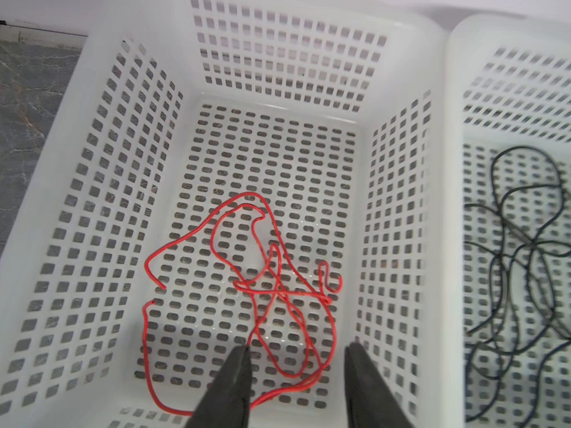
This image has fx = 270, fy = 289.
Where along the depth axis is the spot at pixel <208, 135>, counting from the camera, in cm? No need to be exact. Maybe 29 centimeters.
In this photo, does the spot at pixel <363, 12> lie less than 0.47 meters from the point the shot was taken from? yes
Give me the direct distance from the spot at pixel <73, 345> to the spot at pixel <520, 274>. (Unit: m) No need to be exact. Approximately 0.39 meters.
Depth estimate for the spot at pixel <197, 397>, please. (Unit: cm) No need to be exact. Its depth is about 24 centimeters.
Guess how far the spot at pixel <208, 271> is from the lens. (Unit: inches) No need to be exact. The depth is 10 inches.
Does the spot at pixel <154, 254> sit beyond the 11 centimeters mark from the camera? yes
